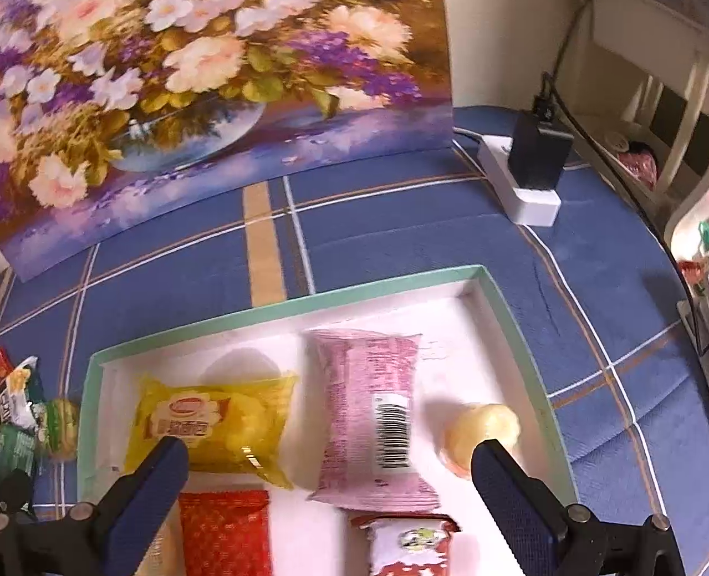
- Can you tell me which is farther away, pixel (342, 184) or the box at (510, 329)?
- Pixel (342, 184) sits farther back.
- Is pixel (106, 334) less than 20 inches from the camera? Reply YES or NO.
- YES
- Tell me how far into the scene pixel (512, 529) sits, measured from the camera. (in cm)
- Its depth is about 6.7 centimeters.
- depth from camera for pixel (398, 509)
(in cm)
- 14.2 centimeters.
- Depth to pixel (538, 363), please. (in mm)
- The camera is 206 millimeters from pixel (538, 363).
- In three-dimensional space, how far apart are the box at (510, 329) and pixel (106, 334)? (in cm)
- Close to 32.1 centimeters.
